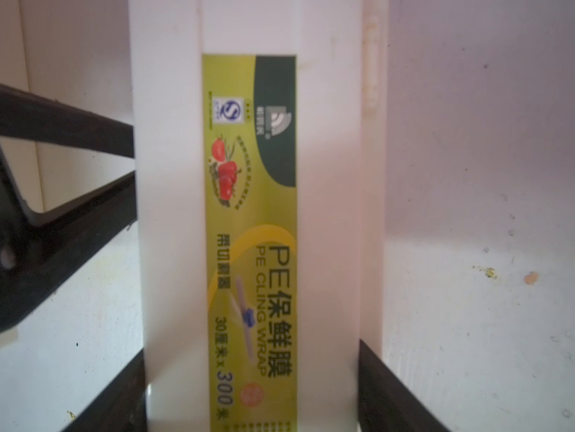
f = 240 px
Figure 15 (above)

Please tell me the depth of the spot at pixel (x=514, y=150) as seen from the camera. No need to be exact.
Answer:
It's roughly 167 mm from the lens.
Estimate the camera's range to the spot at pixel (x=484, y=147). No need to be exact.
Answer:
That's 169 mm.
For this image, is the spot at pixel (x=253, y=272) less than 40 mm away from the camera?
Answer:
No.
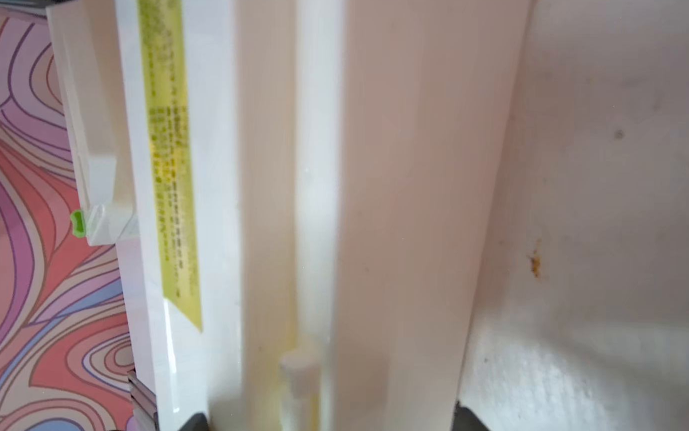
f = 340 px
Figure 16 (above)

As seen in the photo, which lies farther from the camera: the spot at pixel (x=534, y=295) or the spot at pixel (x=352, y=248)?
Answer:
I'd go with the spot at pixel (x=534, y=295).
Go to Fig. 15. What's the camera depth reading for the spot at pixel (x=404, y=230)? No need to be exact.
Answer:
It's about 176 mm away.
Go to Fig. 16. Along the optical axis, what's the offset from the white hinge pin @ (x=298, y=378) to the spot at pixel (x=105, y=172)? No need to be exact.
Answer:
The spot at pixel (x=105, y=172) sits 142 mm further back.
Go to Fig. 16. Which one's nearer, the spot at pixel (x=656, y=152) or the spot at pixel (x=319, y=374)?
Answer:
Pretty sure it's the spot at pixel (x=319, y=374).
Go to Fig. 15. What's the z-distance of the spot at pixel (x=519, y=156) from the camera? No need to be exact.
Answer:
Around 167 mm.
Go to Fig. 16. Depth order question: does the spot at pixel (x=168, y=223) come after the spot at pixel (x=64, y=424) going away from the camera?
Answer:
No.
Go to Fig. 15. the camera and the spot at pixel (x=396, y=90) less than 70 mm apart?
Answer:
No.
